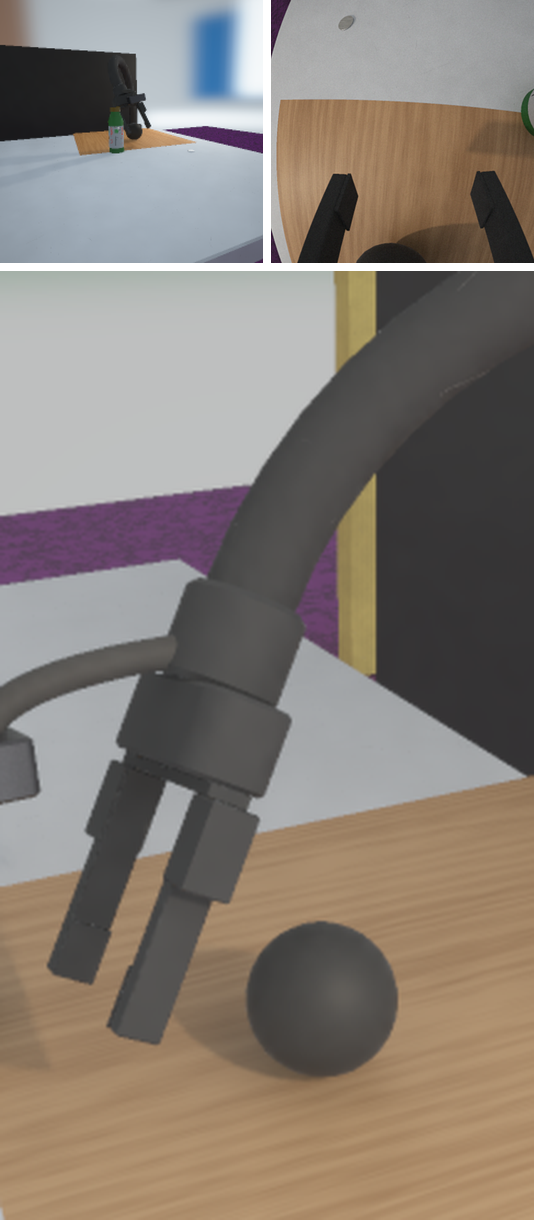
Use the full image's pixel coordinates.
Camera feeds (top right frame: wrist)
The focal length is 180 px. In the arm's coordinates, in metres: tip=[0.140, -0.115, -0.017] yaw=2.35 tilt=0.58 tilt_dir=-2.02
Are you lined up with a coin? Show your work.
Coin: at (346, 23)
Going straight down, the gripper lands at: (426, 169)
Error right in the image: about -0.086 m
Error up in the image: about 0.155 m
Image right, in the arm's axes = (cos(yaw), sin(yaw)) = (cos(2.35), sin(2.35)) = (-0.703, 0.711)
Image up, in the arm's axes = (-sin(yaw), cos(yaw)) = (-0.711, -0.703)
Move = error right * image right + error up * image up = -0.086 * (-0.703, 0.711) + 0.155 * (-0.711, -0.703) = (-0.050, -0.170) m
Goal = tip + move = (0.140, -0.115) + (-0.050, -0.170) = (0.090, -0.285) m
Distance to move = sqrt((-0.050)^2 + (-0.170)^2) = 0.177 m
Lined up (within 0.02 m)? 0.177 >= 0.02, so no
